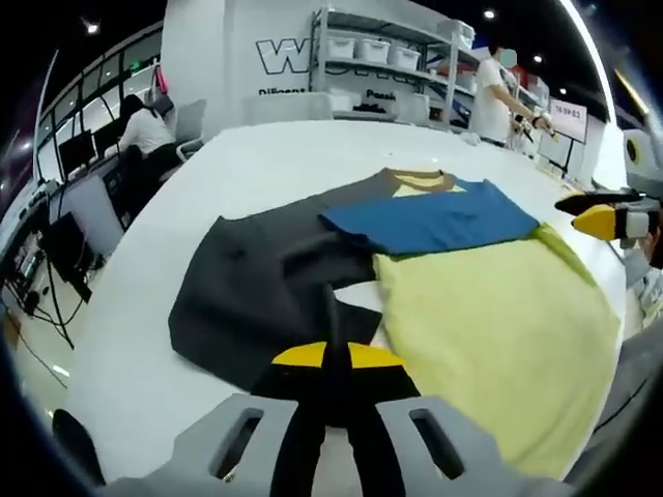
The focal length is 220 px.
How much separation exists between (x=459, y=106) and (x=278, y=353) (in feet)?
12.54

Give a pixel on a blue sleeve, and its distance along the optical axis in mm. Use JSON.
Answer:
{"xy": [431, 218], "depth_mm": 233}

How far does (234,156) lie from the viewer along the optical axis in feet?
1.38

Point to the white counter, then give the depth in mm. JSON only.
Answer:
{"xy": [260, 166], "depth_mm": 362}

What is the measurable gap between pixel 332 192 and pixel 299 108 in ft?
2.96

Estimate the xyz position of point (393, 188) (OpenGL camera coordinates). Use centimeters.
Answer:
(7.8, 8.2, -28.9)

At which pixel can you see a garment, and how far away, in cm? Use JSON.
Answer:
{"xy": [497, 312], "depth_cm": 13.9}

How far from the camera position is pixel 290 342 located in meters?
0.12

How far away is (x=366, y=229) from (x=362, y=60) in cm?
213.1

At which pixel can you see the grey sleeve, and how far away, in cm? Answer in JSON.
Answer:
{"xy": [249, 291], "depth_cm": 14.1}

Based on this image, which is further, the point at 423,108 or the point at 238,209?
the point at 423,108

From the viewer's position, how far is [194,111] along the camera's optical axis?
4.307 feet

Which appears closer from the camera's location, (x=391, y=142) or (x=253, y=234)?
(x=253, y=234)

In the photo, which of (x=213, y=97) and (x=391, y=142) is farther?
(x=213, y=97)

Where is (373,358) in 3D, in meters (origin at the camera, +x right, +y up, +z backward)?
(0.016, -0.048, -0.087)

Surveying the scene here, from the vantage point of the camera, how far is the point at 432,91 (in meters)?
2.31

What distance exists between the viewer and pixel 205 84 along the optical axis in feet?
4.67

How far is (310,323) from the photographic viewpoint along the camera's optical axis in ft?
0.44

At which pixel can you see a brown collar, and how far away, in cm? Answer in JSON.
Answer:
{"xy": [420, 180], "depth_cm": 32.8}

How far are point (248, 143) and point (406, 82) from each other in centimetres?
282.1

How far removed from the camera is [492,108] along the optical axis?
102.0 centimetres

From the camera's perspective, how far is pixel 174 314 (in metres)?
0.12
